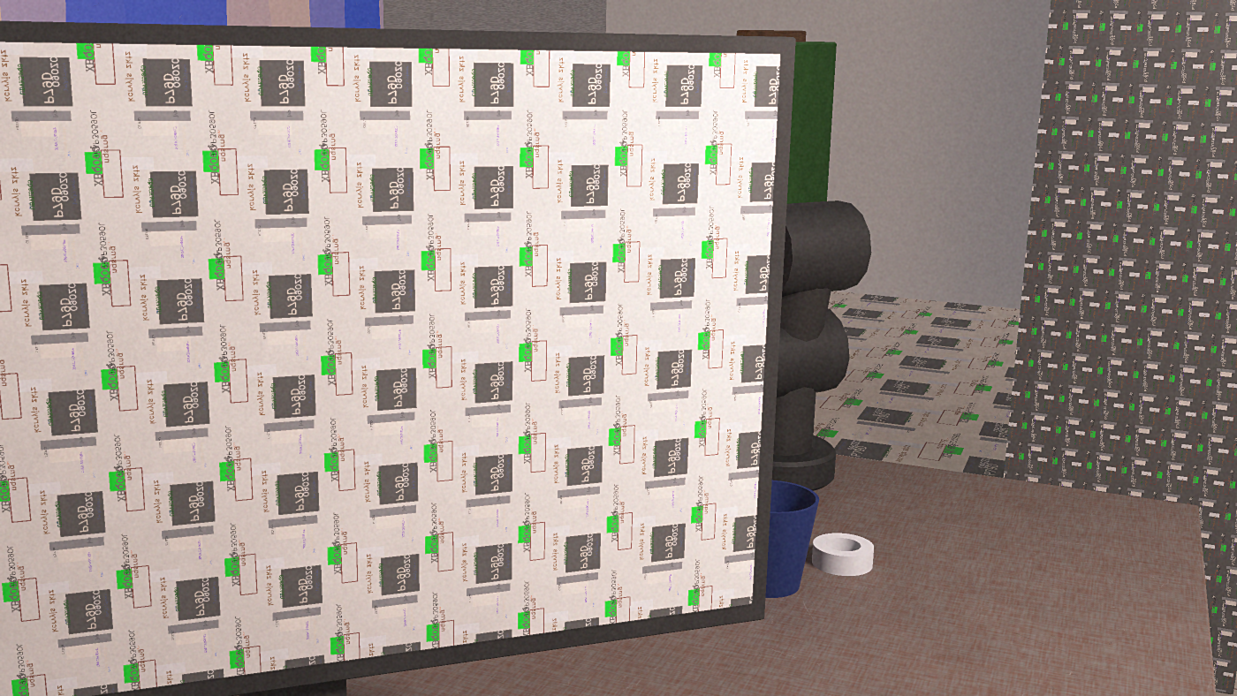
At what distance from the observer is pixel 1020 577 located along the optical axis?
1.191m

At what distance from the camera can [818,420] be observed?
12.691ft

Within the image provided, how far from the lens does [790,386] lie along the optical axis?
1.375m

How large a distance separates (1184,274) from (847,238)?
1114mm

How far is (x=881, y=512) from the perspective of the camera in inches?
52.81

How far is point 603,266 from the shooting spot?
69.2 cm

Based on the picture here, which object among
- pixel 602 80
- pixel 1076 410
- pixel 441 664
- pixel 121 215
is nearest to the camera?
pixel 121 215

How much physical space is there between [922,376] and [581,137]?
3.864 meters

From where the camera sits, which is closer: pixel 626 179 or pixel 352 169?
pixel 352 169

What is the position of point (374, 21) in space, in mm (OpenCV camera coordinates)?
(-301, -402, 1611)

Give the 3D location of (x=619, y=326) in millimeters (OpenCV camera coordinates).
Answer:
(1, -12, 704)

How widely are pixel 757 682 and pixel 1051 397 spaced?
1.492 meters

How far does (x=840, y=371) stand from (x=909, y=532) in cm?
19.7

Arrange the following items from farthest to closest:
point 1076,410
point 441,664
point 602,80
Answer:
1. point 1076,410
2. point 441,664
3. point 602,80

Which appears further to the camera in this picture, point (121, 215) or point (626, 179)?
point (626, 179)

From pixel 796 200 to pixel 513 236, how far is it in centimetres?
218.6

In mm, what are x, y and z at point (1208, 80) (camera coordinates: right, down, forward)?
(954, -432, 2115)

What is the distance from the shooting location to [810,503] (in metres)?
1.154

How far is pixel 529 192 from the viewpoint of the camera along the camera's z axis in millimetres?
669

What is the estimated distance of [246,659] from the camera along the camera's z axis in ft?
2.220

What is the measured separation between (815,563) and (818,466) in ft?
0.670

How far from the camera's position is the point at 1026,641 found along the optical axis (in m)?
1.065
